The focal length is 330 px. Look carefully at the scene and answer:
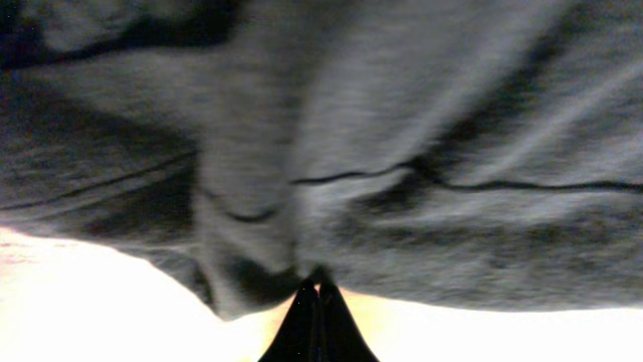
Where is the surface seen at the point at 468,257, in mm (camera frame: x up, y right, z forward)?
(-25, 48, 107)

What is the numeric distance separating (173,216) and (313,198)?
1.69 inches

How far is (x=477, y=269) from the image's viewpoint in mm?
110

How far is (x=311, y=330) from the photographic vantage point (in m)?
0.067

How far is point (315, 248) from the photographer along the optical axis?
0.105 metres

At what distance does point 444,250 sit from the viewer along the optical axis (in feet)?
0.345

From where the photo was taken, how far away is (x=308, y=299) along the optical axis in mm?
79

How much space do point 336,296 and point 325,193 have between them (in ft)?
0.090

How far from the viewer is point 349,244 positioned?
0.341 ft

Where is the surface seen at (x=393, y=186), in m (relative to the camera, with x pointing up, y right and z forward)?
(-0.001, 0.020, 0.091)

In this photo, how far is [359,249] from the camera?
105 mm

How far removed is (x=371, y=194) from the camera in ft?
0.303

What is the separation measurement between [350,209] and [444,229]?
3.0cm

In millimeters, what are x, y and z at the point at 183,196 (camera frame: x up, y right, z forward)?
(-4, -39, 92)

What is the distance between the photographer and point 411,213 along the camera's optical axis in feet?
0.315
